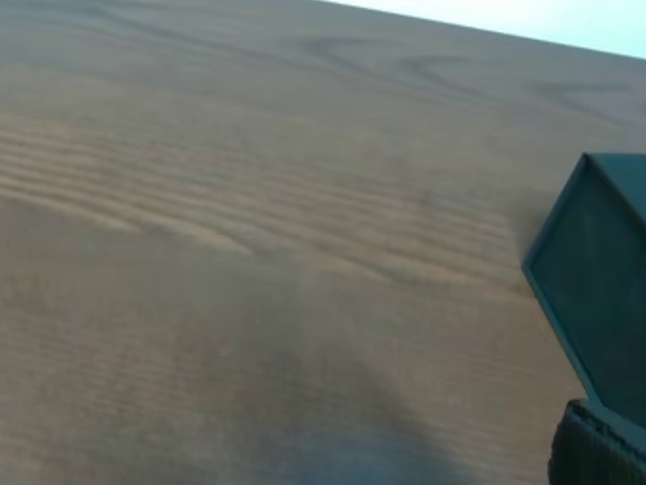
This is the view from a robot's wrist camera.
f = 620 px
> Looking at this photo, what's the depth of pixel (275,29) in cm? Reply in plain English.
Roughly 52.1 centimetres.
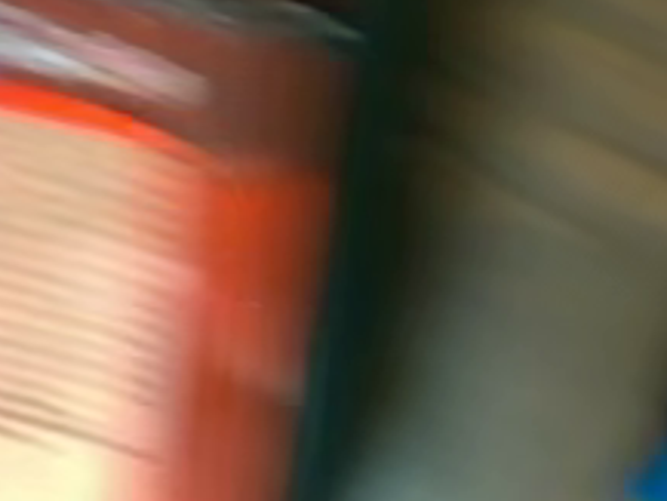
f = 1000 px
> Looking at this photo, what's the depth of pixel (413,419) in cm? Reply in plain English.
Roughly 26.6 centimetres.
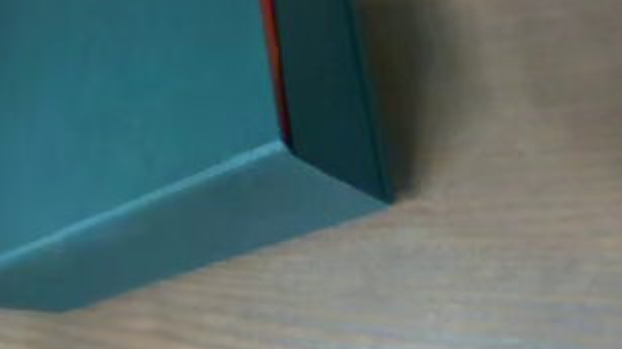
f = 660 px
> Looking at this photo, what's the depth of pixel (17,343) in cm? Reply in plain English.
Roughly 36.9 centimetres.
